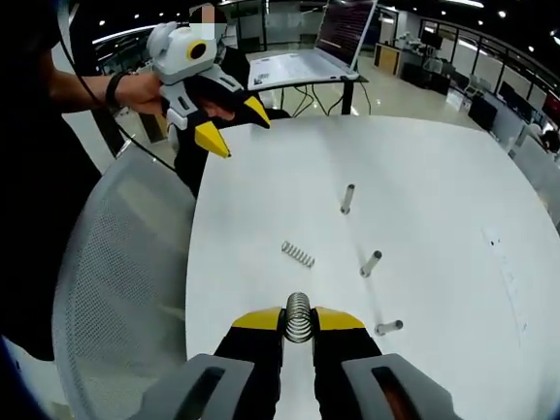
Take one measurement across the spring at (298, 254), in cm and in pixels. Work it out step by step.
Physical size ≈ 5.3 cm
Edges: (282, 244), (313, 264)
Size in pixels = √((313 - 282)² + (264 - 244)²) = 37 px
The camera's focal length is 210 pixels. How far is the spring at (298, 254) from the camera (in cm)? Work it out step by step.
Depth = focal length × physical size / size in pixels = 210 × 5.3 / 37 = 30.1 cm
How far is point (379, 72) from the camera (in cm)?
362.2
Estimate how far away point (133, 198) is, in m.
0.25
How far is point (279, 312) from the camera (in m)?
0.10
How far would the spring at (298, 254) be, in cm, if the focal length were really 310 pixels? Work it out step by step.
Depth = focal length × physical size / size in pixels = 310 × 5.3 / 37 = 44.4 cm
